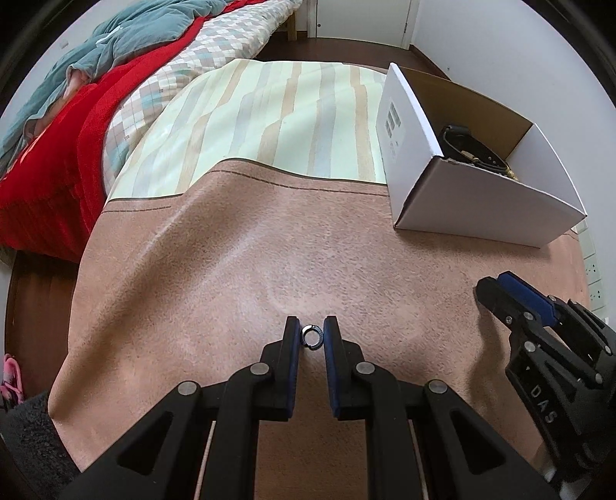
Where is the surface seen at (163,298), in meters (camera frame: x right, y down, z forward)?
(-0.091, 0.023, 0.125)

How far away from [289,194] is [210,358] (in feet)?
0.385

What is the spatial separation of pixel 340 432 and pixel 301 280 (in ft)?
0.307

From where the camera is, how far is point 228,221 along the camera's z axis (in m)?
0.142

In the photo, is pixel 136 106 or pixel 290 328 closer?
pixel 290 328

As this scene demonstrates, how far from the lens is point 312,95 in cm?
20.5

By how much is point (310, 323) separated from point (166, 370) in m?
0.095

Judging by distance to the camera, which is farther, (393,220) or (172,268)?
(393,220)

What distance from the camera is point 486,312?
13.1 centimetres

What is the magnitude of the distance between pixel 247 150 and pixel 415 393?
175 millimetres

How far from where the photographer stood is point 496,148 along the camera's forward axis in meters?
0.178

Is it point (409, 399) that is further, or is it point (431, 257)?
point (431, 257)

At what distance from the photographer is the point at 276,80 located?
0.732 ft

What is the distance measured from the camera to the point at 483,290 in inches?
4.88

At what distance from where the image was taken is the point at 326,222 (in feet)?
0.502

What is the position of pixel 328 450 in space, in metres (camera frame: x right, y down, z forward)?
(0.010, 0.108, 0.102)

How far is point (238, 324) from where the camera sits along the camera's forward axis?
12.7cm

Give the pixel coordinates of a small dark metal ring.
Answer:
(311, 337)
